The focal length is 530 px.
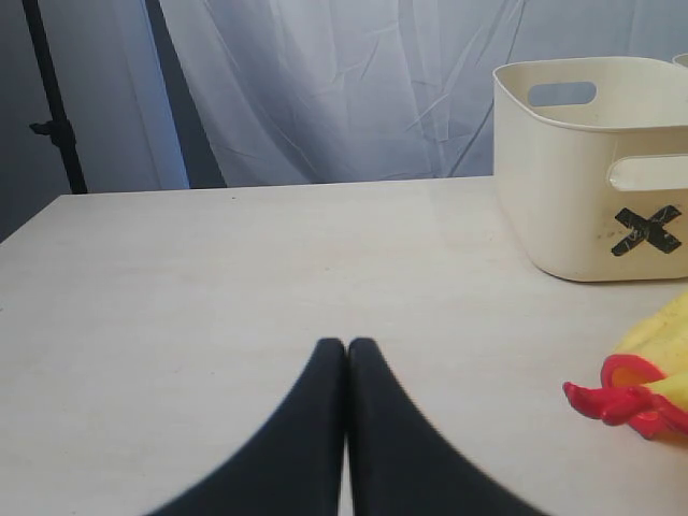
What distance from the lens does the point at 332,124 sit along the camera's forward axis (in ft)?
2.765

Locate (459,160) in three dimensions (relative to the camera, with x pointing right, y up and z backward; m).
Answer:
(0.182, 0.114, -0.828)

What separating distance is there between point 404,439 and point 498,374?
32.6 centimetres

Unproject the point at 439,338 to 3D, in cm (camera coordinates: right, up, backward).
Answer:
(7.5, -8.2, -41.5)

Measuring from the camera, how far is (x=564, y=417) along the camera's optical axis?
34.2 centimetres

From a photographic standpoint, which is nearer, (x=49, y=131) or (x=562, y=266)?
(x=562, y=266)

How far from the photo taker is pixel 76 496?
316mm

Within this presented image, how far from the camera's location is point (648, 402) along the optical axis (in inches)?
12.17

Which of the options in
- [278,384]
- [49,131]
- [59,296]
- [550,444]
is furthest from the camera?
[49,131]

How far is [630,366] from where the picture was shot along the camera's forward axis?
32.2cm

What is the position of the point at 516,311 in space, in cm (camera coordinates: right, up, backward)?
(14.3, -6.4, -43.8)

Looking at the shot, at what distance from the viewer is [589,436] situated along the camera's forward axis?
32.9 cm

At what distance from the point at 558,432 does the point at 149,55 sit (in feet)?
2.878

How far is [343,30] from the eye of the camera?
2.486ft

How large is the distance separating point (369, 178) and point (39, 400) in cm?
59.3

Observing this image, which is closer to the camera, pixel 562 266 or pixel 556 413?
pixel 556 413

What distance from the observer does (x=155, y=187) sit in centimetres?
108.1

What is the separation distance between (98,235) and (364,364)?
58.1cm

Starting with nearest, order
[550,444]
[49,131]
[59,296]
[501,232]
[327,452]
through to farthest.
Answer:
[327,452] → [550,444] → [59,296] → [501,232] → [49,131]

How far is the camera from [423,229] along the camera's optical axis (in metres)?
0.569

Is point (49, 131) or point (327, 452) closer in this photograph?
point (327, 452)

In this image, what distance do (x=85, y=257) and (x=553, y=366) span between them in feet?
1.529

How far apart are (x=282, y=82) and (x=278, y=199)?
26.4cm
